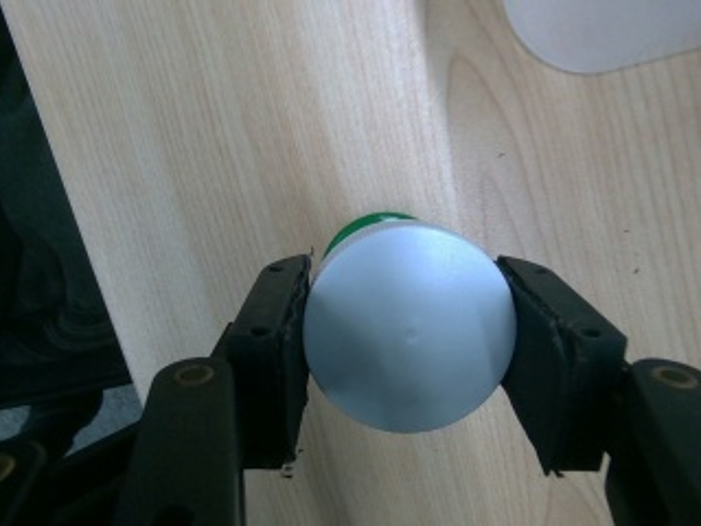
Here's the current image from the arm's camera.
Query: Estimate the distance that separates the small can near column 406, row 329 and the surface at column 498, row 222. No need to be exact.
Result: ~9cm
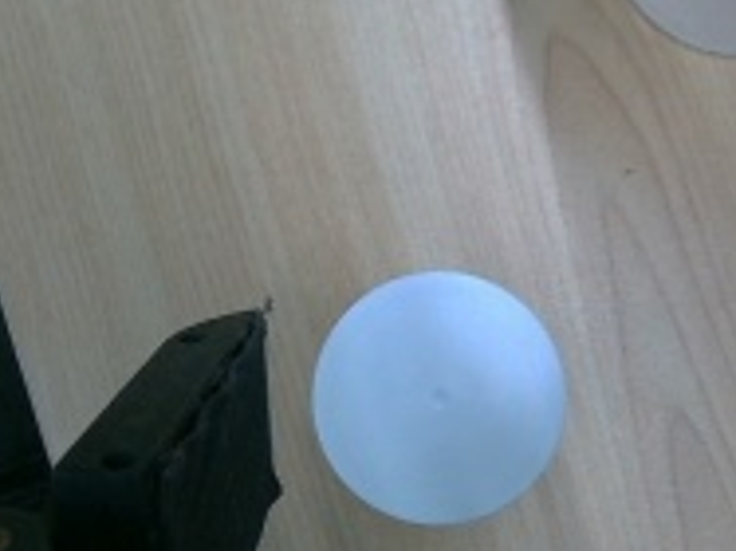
Query: Estimate the distance that separates the round white lid near column 438, row 395 and the surface at column 694, row 269. No need to be exact.
Result: ~8cm
